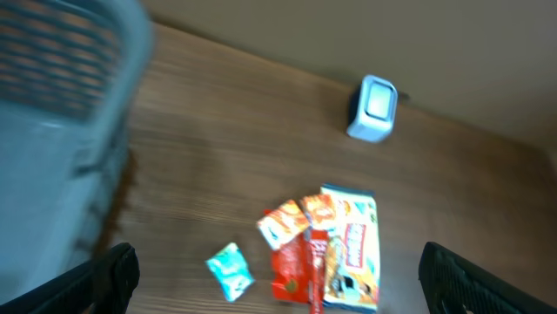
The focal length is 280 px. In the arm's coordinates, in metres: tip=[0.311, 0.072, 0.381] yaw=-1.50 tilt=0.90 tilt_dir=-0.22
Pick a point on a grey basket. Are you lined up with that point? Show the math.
Grey basket: at (76, 43)
Spot straight below the gripper: (192, 270)
Error right in the image ≈ -0.155 m
Error up in the image ≈ 0.209 m
Image right, in the arm's axes = (cos(yaw), sin(yaw)) = (cos(-1.50), sin(-1.50)) = (0.071, -0.997)
Image up, in the arm's axes = (-sin(yaw), cos(yaw)) = (0.997, 0.071)
Move = error right · image right + error up · image up = -0.155 · (0.071, -0.997) + 0.209 · (0.997, 0.071) = (0.197, 0.169) m
Target = tip + move = (0.311, 0.072) + (0.197, 0.169) = (0.508, 0.241) m
Distance to move = √(0.197² + 0.169²) = 0.260 m
Lined up (within 0.02 m)? 0.260 ≥ 0.02, so no
